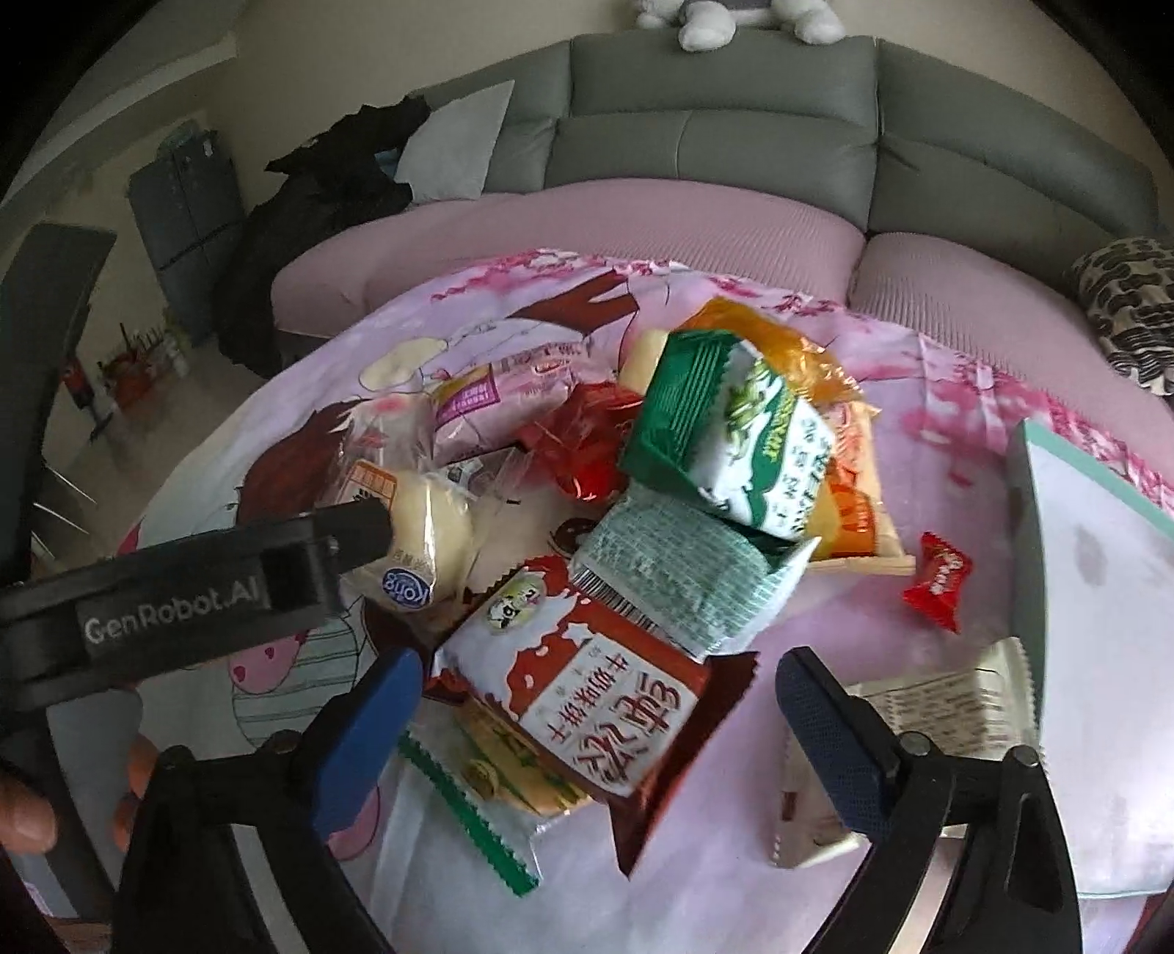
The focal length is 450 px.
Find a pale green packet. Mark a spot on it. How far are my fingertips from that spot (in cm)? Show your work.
Where the fingertips would meet: at (598, 642), depth ~ 12.9 cm
Pale green packet: at (683, 573), depth ~ 13.4 cm
Ahead = object depth - fingertip depth = 13.4 - 12.9 = 0.5 cm
Right of the fingertips ~ 2.5 cm
Down from the fingertips ~ -2.0 cm
Straight-line distance = sqrt(ahead**2 + right**2 + down**2) = sqrt(0.5**2 + 2.5**2 + (-2.0)**2) = 3.2 cm
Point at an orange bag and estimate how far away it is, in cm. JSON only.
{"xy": [778, 346], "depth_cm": 18.7}
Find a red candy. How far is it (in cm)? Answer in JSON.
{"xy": [940, 584], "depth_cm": 13.2}
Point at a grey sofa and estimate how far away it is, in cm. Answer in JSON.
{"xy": [720, 140], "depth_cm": 66.3}
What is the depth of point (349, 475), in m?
0.16
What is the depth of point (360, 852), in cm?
10.7
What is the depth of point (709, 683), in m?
0.10
